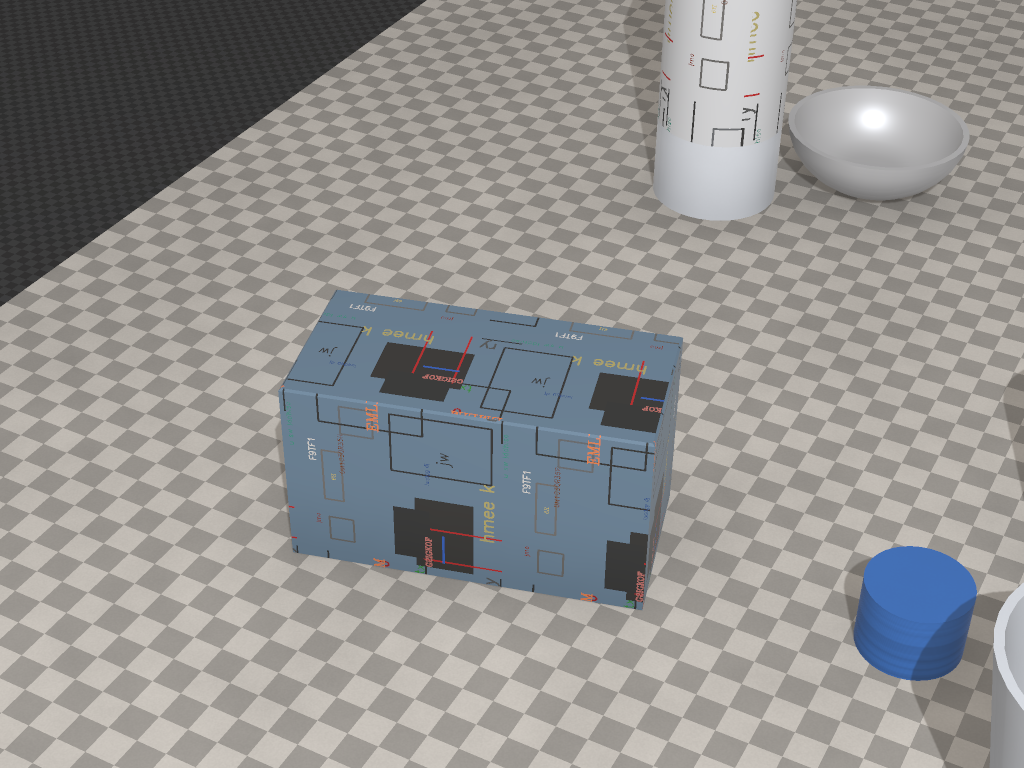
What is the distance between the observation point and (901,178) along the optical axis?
31.48 inches

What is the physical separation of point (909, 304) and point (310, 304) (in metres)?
0.27

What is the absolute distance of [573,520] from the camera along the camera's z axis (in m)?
0.58

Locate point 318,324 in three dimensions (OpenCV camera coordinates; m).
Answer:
(-0.070, -0.021, 0.609)

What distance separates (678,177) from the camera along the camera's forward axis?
0.81m

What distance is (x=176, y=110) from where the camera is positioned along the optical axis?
2.21m

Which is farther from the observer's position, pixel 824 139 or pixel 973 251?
pixel 824 139

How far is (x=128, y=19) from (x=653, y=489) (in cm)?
203.6

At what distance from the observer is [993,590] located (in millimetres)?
611

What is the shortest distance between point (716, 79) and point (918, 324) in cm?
14.4

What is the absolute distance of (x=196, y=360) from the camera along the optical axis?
2.362ft

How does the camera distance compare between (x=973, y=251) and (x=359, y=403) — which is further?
(x=973, y=251)

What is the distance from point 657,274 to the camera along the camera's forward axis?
0.78 meters

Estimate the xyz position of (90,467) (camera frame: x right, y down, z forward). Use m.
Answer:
(-0.165, 0.033, 0.662)

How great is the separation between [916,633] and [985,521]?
9.6cm

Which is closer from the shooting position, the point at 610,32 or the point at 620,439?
the point at 620,439

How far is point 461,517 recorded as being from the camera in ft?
1.95
